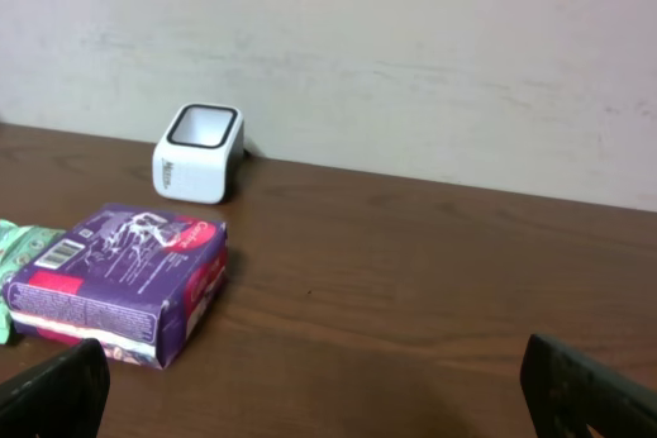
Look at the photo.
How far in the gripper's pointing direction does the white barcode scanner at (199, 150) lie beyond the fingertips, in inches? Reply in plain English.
In the pointing direction, the distance still to close between the jaws and the white barcode scanner at (199, 150) is 15.0 inches.
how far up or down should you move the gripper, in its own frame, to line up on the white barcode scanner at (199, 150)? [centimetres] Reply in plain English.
In gripper coordinates, the vertical correction needed to align with the white barcode scanner at (199, 150) is 4.2 centimetres down.
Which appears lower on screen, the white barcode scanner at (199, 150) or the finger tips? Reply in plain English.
In the picture, the finger tips appear lower than the white barcode scanner at (199, 150).
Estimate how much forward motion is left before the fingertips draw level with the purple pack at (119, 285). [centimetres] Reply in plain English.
In the gripper's forward direction, the gap from the tips to the purple pack at (119, 285) measures 15.6 centimetres.
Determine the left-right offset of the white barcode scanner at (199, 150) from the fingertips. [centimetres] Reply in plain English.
For the fingers to line up with the white barcode scanner at (199, 150), the hand should shift 12.6 centimetres to the left.
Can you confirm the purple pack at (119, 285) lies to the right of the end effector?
No
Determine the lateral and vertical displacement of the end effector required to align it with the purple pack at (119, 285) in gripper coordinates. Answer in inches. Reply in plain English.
The sideways and vertical offset from the gripper's axis to the purple pack at (119, 285) is 4.9 inches to the left and 3.0 inches down.
